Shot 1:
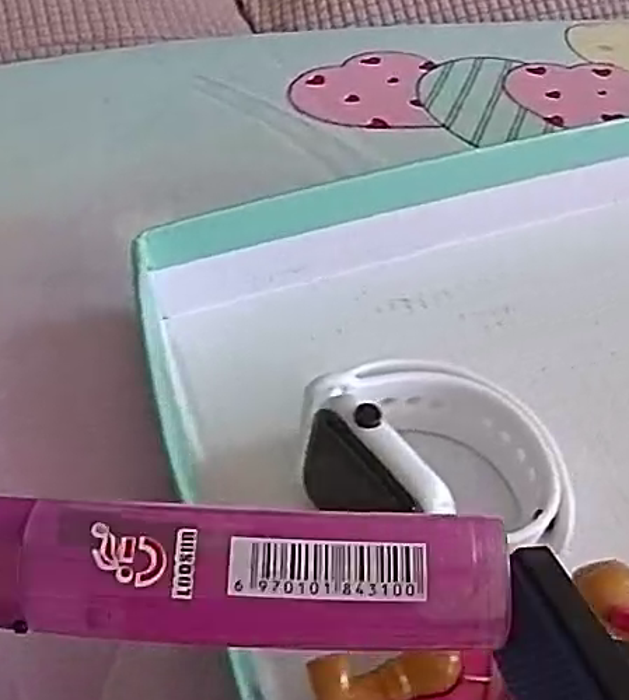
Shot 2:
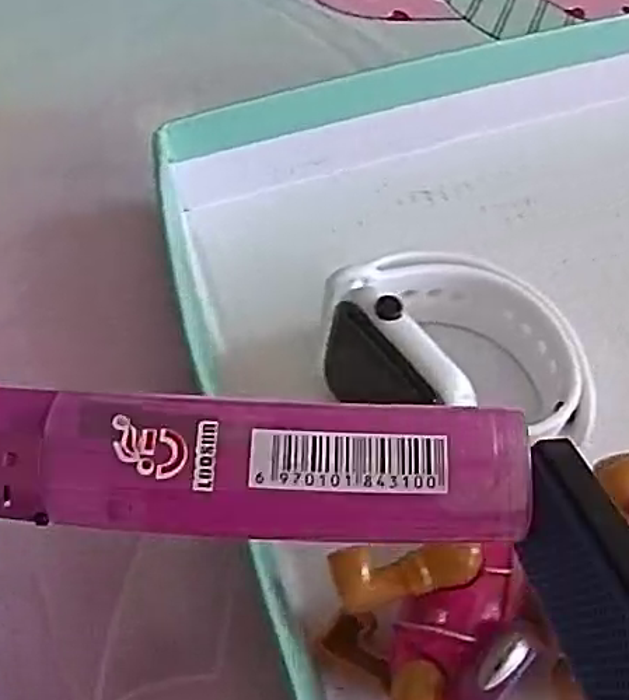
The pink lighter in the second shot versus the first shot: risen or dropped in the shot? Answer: risen
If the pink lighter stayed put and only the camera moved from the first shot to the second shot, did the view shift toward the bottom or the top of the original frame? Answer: the bottom
